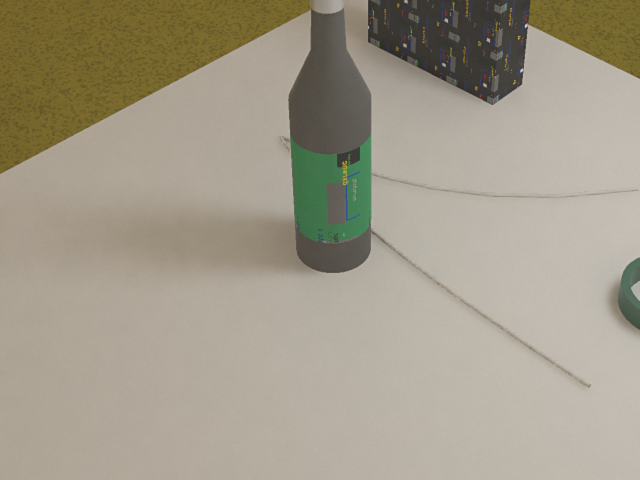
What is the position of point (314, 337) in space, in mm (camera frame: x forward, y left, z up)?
(1162, 5, -92)

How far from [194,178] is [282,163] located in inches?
3.84

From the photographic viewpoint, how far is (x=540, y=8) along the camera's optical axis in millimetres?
3320

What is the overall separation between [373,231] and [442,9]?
0.300 metres

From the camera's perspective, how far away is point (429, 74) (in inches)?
58.00

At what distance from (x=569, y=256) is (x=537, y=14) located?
218.0 cm

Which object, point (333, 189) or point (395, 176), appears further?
point (395, 176)

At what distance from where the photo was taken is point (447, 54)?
1434mm

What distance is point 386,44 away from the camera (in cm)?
150.3

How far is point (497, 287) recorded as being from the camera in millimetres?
1205

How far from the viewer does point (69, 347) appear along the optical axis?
1.161 metres

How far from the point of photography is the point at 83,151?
138.1 cm

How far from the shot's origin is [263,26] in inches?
129.54

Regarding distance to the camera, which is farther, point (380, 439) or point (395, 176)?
point (395, 176)

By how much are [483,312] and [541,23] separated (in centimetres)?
222.9

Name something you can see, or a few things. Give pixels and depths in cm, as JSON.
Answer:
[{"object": "bottle", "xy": [331, 149], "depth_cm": 112.1}]

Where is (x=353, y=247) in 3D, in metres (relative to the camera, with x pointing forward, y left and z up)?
(1.210, -0.033, -0.007)
